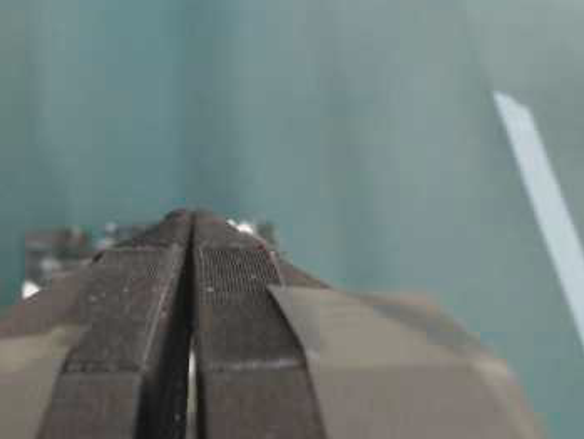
The distance from the surface at (551,332) to the surface at (347,116) is 5.8 inches.
From the viewpoint of this photo, the surface at (335,59) is 21.4 inches away.
Depth comparison of the surface at (581,94) and the surface at (551,332): the farther is the surface at (581,94).
The Euclidean distance from the surface at (581,94) to the surface at (394,270) measures 6.5 inches.
Along the camera's viewing axis, the surface at (347,116) is 20.1 inches out.
The camera sees the surface at (407,185) at a depth of 18.8 inches.
The surface at (454,196) is at a depth of 18.7 inches.
From where the picture was taken, the surface at (394,270) is about 17.3 inches away.
